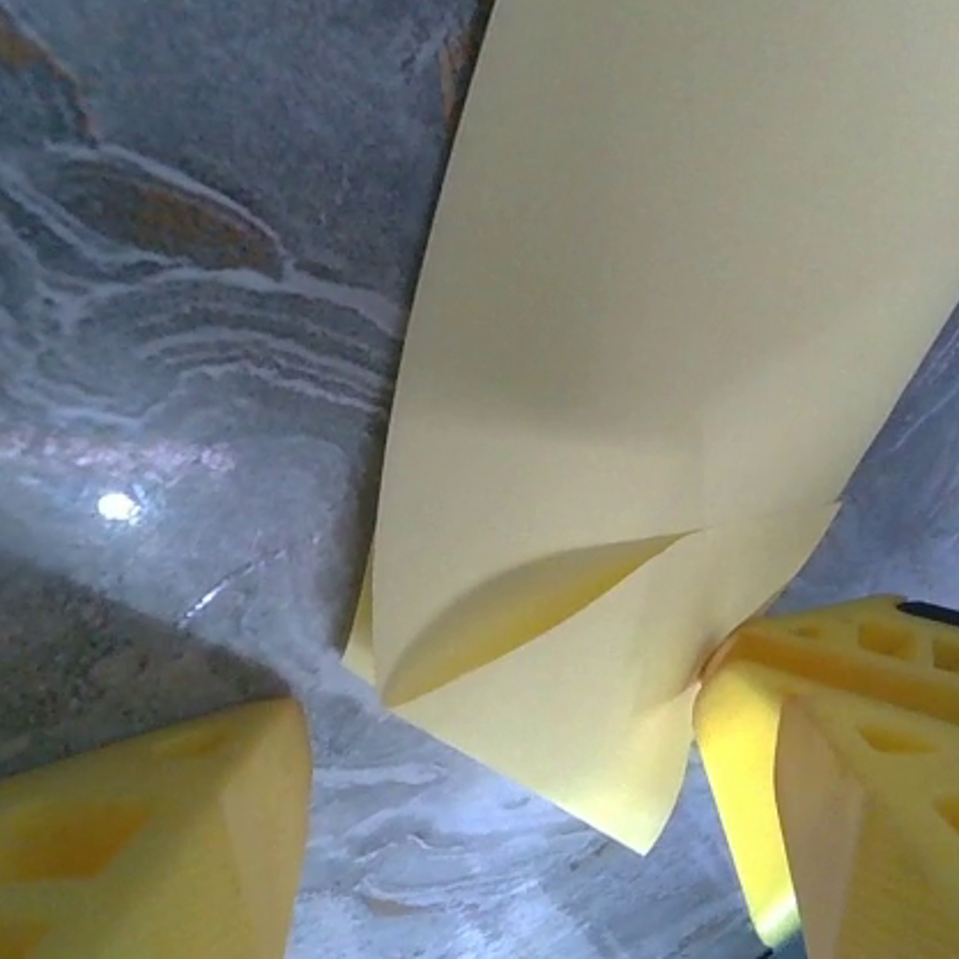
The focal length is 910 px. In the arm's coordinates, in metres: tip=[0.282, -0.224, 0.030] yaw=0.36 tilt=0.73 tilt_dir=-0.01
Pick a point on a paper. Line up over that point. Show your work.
Paper: pixel (778, 83)
Going straight down, the gripper lands at: (444, 644)
Gap right in the image ≈ 0.044 m
Gap up in the image ≈ 0.054 m
Image right, in the arm's axes = (cos(yaw), sin(yaw)) = (cos(0.36), sin(0.36)) = (0.936, 0.352)
Image up, in the arm's axes = (-sin(yaw), cos(yaw)) = (-0.352, 0.936)
Move = gap right × image right + gap up × image up = 0.044 × (0.936, 0.352) + 0.054 × (-0.352, 0.936) = (0.022, 0.066) m
Goal = tip + move = (0.282, -0.224) + (0.022, 0.066) = (0.304, -0.158) m
Distance to move = √(0.022² + 0.066²) = 0.070 m
Lined up before moving (within 0.02 m)? 0.070 ≥ 0.02, so no
